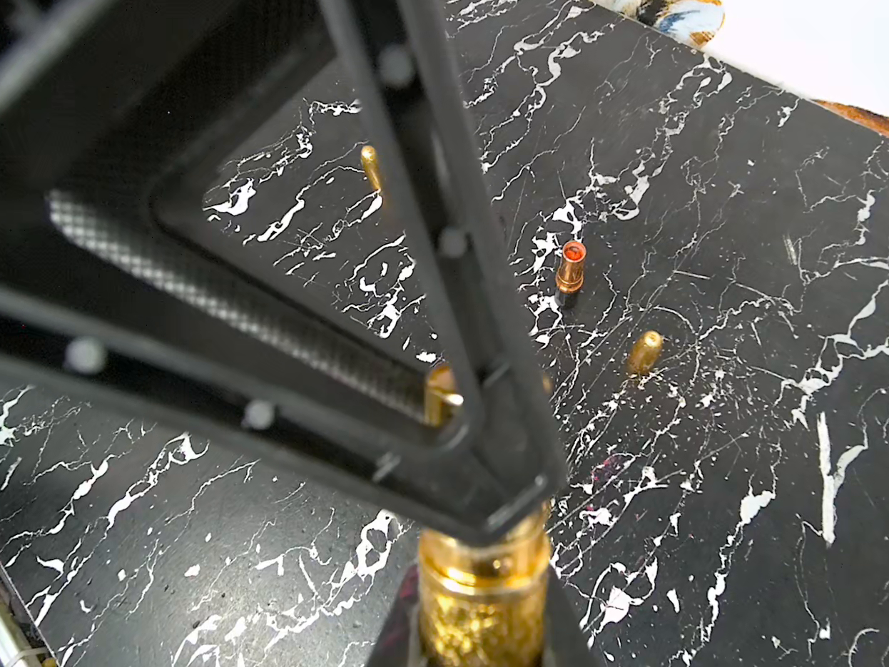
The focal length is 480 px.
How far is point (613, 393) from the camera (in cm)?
35.3
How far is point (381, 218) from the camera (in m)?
0.430
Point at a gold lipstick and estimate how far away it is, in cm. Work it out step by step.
Position in the image: (479, 628)
Endpoints: (419, 620), (544, 620)
Size in the image = 544 - 419 = 125 px
True size ~ 1.8 cm
Depth = focal length * true size / size in the image = 480 * 1.8 / 125 = 6.9 cm
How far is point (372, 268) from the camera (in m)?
0.410
